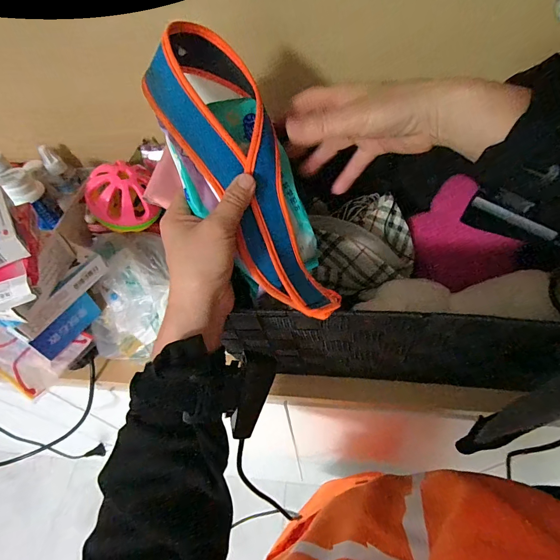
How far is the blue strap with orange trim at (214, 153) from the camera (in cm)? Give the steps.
Opposite edges: (180, 20), (298, 311)
True size ≈ 26.9 cm
Size in the image = √((298 - 180)² + (311 - 20)²) = 314 px
Focal length ≈ 350 px
Depth = focal length · true size / size in the image = 350 · 26.9 / 314 = 30.0 cm
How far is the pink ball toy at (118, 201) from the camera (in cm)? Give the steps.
Opposite edges: (87, 208), (161, 208)
True size ≈ 10.1 cm
Size in the image = 161 - 87 = 74 px
Depth = focal length · true size / size in the image = 350 · 10.1 / 74 = 47.8 cm
